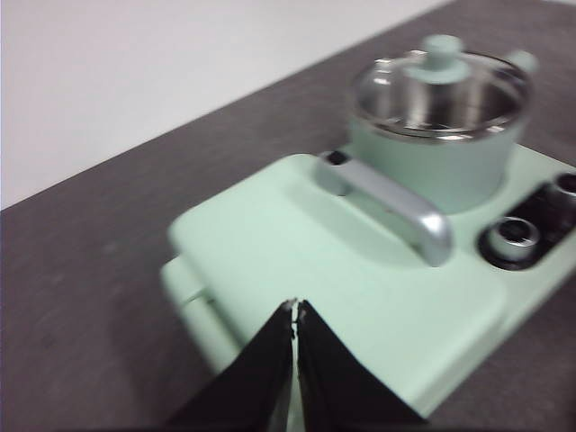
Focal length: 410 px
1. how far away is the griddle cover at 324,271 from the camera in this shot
That's 311 millimetres.
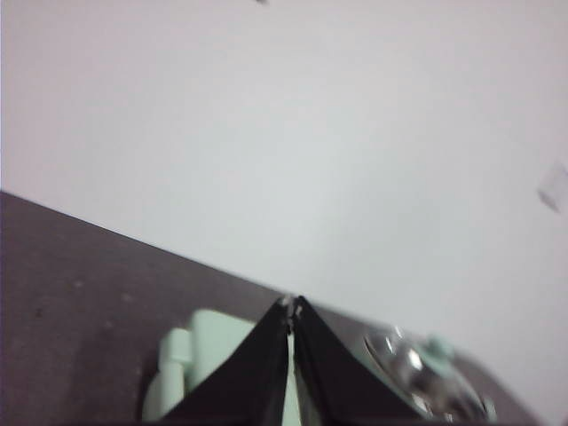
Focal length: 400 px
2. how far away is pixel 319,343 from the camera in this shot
That's 89 millimetres.
